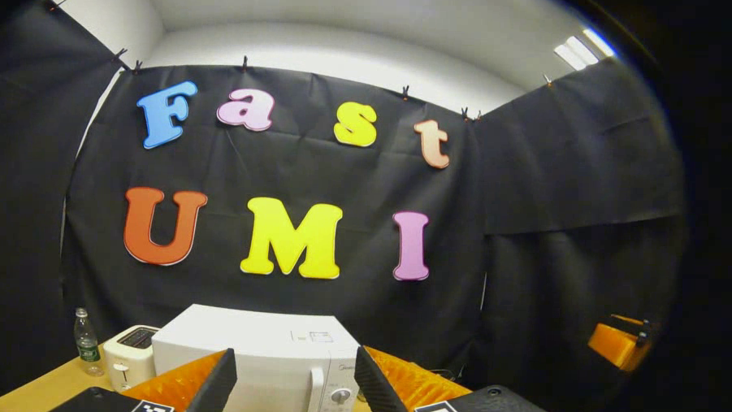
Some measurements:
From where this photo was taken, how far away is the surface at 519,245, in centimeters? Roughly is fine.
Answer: The camera is 96 cm from the surface at 519,245.
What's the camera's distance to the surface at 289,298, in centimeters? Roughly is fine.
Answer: Estimated at 80 cm.
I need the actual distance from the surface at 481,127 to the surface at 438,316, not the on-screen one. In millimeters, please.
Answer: Roughly 1105 mm in a straight line.
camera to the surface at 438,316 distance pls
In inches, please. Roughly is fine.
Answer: Looks like 39 in.
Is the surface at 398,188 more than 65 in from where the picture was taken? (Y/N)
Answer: N.
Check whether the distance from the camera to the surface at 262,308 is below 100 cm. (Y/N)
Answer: Y.
